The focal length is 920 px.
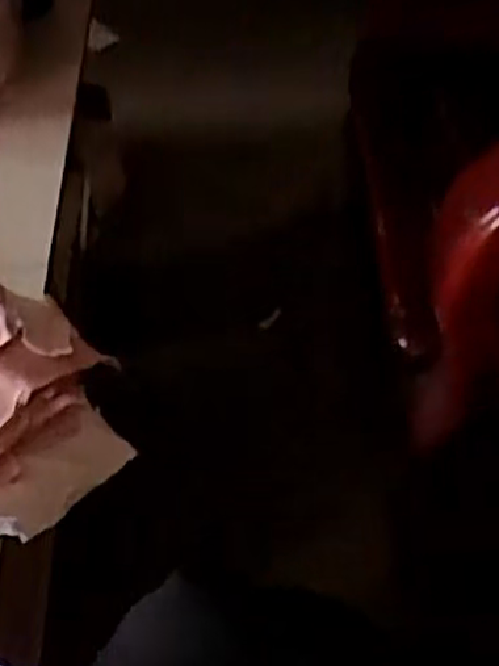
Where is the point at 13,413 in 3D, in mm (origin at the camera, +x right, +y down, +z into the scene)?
(-157, 53, 606)

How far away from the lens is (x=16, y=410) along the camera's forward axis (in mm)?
609

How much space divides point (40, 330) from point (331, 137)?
40.06 inches

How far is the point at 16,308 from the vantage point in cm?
64.2

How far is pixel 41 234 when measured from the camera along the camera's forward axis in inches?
31.69

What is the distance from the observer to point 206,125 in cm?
157.9

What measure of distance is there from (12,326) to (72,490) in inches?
4.69

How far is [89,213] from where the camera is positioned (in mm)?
1364

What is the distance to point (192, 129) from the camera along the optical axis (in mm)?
1592

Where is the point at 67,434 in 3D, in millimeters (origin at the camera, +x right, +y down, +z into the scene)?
(-126, 70, 627)

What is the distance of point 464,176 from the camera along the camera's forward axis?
5.250 feet

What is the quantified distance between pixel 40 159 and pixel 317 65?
0.712 meters

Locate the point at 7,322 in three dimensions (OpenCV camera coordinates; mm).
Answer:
(-165, -7, 623)

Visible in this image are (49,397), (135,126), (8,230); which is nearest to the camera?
(49,397)

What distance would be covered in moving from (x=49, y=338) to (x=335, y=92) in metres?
0.994

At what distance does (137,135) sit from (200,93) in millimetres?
132

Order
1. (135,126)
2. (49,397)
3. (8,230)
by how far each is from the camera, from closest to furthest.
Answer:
1. (49,397)
2. (8,230)
3. (135,126)

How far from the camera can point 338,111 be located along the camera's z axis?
154.0 centimetres

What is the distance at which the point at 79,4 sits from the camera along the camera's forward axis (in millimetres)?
1239

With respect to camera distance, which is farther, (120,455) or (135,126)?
(135,126)

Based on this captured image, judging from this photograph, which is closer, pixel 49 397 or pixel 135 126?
pixel 49 397

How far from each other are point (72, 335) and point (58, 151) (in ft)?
0.983
